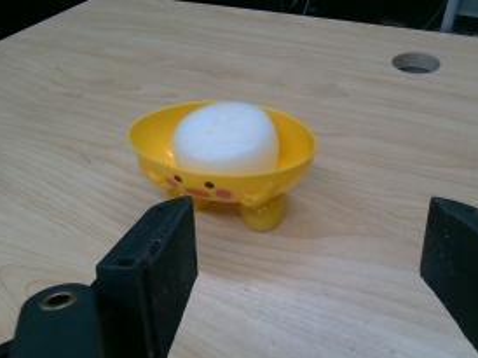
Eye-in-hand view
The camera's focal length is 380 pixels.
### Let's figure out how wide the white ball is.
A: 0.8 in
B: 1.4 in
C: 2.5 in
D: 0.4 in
C: 2.5 in

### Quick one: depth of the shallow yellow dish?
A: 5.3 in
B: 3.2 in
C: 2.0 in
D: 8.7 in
D: 8.7 in

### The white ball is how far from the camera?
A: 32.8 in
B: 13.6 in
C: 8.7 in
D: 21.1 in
C: 8.7 in

